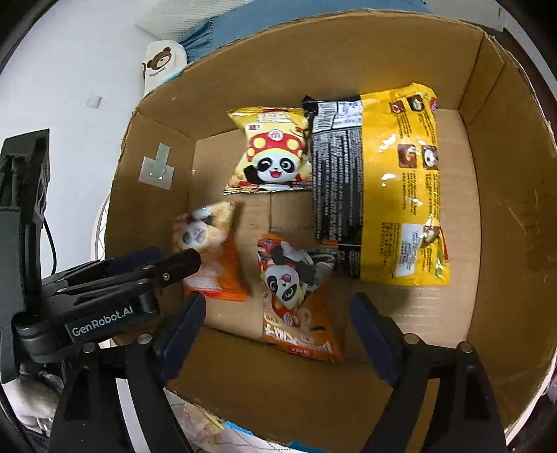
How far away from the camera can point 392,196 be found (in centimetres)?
13.4

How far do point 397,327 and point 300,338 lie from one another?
11.0 cm

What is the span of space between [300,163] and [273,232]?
72 millimetres

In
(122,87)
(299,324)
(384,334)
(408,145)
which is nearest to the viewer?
(384,334)

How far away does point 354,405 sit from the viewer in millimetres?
99

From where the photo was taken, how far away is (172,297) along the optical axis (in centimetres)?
23.5

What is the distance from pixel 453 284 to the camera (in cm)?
13.8

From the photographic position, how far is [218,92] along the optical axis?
0.521 ft

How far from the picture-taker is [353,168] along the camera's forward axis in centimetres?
14.7

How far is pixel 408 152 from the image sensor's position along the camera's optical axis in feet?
0.418

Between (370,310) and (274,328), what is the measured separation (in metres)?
0.115

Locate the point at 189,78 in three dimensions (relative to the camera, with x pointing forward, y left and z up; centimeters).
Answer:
(13.7, 7.5, 13.5)

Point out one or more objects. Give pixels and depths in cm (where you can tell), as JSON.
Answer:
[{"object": "open cardboard box", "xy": [508, 216]}, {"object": "large yellow-and-black packet", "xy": [379, 188], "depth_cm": 13.8}, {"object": "yellow panda bag", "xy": [274, 153], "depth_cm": 17.1}]

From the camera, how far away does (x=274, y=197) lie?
211 millimetres

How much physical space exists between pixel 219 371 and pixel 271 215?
0.151 metres

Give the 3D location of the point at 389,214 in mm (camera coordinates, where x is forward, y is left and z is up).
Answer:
(136, -79, 15)

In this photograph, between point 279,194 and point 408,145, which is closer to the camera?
point 408,145

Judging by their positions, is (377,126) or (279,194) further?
(279,194)
